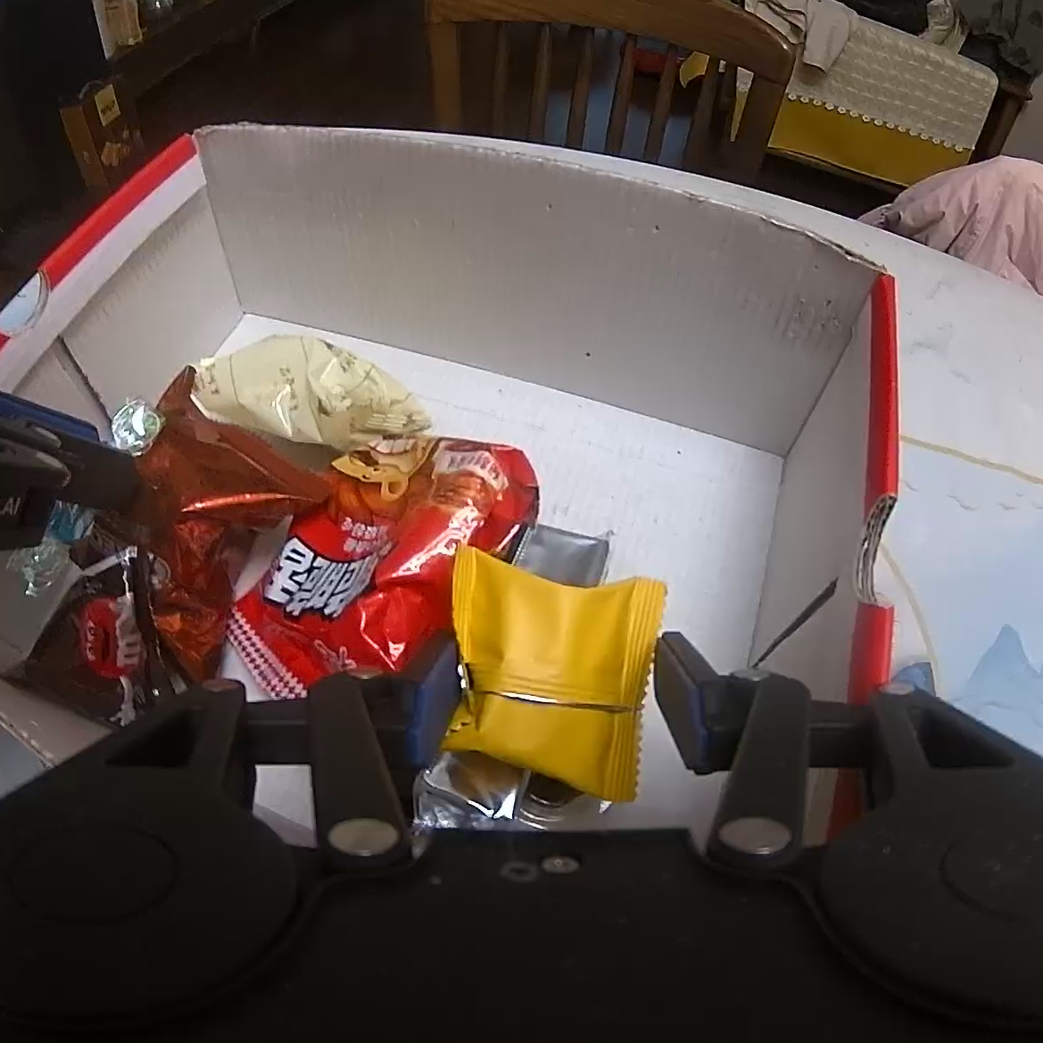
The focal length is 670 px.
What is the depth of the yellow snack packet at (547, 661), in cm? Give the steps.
Real size ~ 4.1 cm
Edges: (531, 772), (559, 583)
Size in the image = sqrt((559 - 531)**2 + (772 - 583)**2) = 191 px
Depth = focal length * real size / size in the image = 670 * 4.1 / 191 = 14.4 cm
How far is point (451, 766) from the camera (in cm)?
16.7
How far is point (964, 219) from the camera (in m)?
0.52
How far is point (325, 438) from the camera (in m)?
0.22
